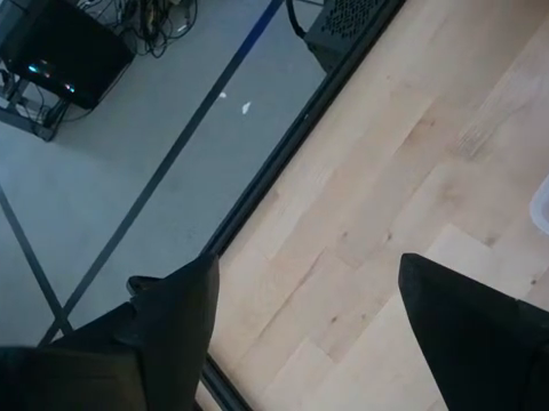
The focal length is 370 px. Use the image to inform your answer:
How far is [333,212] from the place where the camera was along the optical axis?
0.447 metres

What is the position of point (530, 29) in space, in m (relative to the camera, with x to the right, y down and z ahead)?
(0.275, -0.190, 0.392)

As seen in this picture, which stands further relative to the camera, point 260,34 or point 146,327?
point 260,34

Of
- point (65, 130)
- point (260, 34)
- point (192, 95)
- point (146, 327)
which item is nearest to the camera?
point (146, 327)

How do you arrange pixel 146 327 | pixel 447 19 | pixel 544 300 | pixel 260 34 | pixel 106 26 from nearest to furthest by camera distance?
pixel 146 327, pixel 544 300, pixel 447 19, pixel 260 34, pixel 106 26

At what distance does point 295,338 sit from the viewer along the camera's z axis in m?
0.430

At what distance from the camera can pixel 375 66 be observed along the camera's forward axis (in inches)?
18.43

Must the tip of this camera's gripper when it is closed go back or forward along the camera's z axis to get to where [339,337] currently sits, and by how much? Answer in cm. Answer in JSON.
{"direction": "forward", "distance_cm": 29.7}

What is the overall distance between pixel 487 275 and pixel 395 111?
0.692 feet

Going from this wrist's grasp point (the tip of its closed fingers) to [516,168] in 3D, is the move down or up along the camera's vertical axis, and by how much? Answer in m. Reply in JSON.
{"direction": "up", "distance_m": 0.057}

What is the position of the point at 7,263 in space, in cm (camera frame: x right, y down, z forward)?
(-170.1, 36.8, 235.1)

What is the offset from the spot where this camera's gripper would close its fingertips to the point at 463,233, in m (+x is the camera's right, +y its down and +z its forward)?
(0.182, 0.009, 0.264)

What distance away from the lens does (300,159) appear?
19.18 inches

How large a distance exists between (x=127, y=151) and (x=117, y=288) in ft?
2.439

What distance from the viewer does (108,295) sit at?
5.991ft

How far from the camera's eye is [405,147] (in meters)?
0.424

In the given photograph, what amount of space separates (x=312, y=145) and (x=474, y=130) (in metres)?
0.188

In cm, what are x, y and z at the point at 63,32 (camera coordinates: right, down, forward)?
(-114.8, -94.3, 201.5)

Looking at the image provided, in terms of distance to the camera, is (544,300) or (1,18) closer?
(544,300)

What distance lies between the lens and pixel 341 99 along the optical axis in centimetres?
48.0

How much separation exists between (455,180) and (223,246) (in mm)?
298

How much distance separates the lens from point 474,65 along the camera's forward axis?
410 mm

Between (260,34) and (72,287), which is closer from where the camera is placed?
(260,34)

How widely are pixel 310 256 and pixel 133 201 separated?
1.653m

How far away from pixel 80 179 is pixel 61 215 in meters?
0.239

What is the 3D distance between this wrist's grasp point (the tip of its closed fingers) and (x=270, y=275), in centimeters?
36.4

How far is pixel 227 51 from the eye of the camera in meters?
1.844
